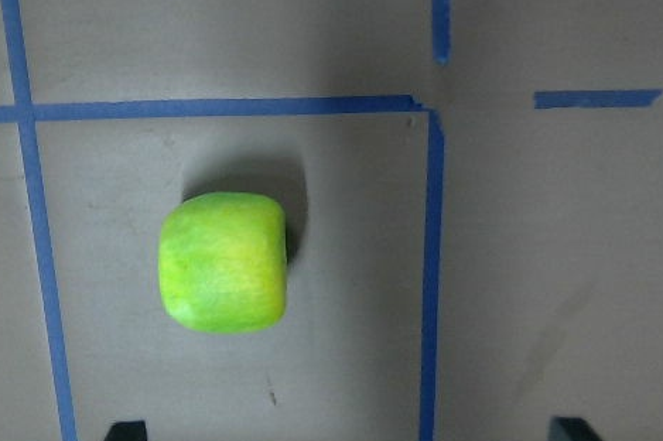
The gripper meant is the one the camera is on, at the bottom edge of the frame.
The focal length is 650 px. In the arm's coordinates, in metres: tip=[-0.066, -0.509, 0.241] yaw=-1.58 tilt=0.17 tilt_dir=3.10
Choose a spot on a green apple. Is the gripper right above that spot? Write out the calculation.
Green apple: at (222, 257)
Where the gripper would land: (322, 180)
Offset right in the image ~ -0.053 m
Offset up in the image ~ -0.022 m
Image right, in the arm's axes = (cos(yaw), sin(yaw)) = (cos(-1.58), sin(-1.58)) = (-0.009, -1.000)
Image up, in the arm's axes = (-sin(yaw), cos(yaw)) = (1.000, -0.009)
Move = offset right * image right + offset up * image up = -0.053 * (-0.009, -1.000) + (-0.022) * (1.000, -0.009) = (-0.022, 0.053) m
Target = tip + move = (-0.066, -0.509) + (-0.022, 0.053) = (-0.088, -0.456) m
Length of the move = sqrt((-0.022)**2 + 0.053**2) = 0.057 m
Lined up (within 0.02 m)? 0.057 >= 0.02, so no
